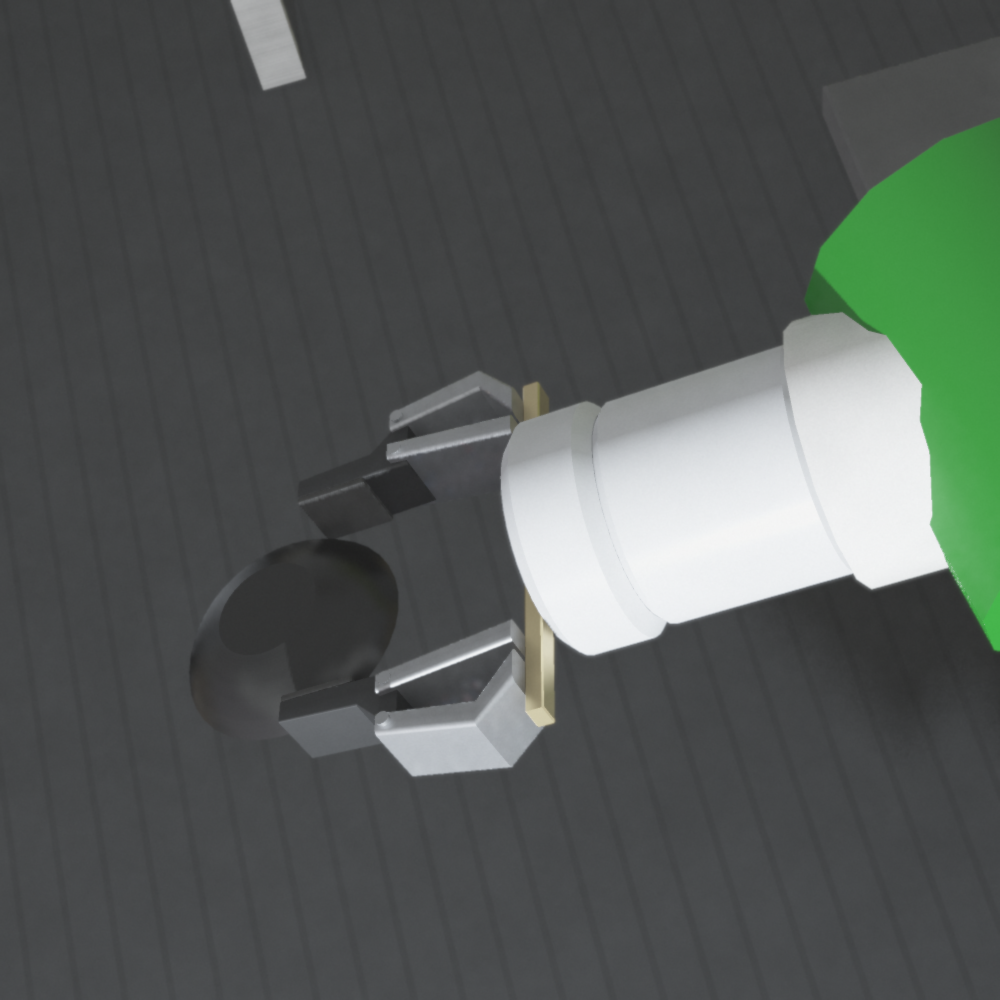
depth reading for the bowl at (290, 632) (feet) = 2.2
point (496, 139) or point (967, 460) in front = point (967, 460)
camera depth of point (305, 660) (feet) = 2.2
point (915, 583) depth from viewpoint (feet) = 5.8
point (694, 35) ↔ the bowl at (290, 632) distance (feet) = 4.9
